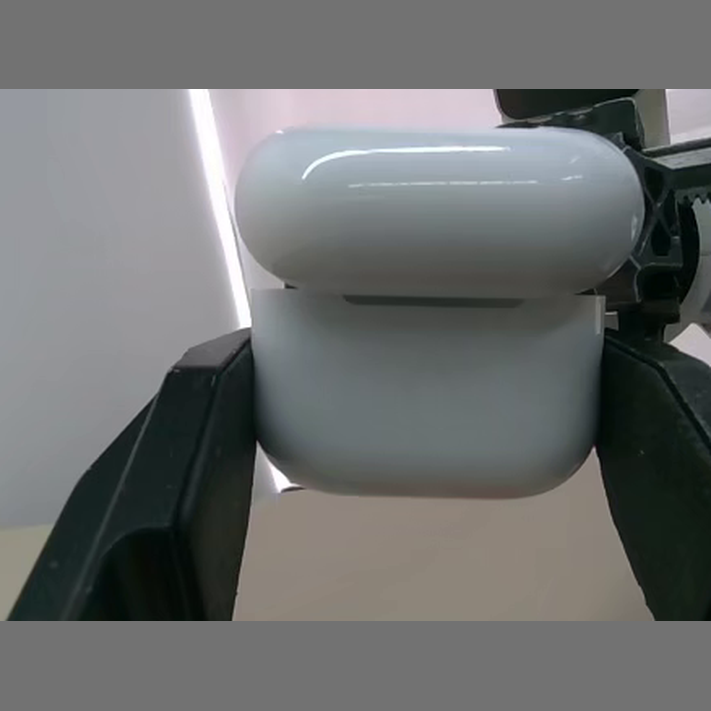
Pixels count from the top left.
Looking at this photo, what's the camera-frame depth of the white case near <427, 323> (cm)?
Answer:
I'd estimate 8.7cm.
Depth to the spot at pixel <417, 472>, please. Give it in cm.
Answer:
Around 9.0cm.
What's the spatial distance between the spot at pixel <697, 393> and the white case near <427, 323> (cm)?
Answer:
It's about 3.4cm.
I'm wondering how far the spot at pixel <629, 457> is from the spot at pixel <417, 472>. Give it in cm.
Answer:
Somewhere around 2.8cm.
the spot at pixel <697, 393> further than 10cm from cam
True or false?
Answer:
False
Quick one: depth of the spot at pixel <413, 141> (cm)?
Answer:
Looks like 7.3cm.
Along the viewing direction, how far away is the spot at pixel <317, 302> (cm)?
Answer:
8.7cm from the camera.
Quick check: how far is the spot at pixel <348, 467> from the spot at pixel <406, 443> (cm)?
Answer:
0.9cm or so.
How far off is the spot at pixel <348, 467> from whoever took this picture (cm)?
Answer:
Around 9.0cm.
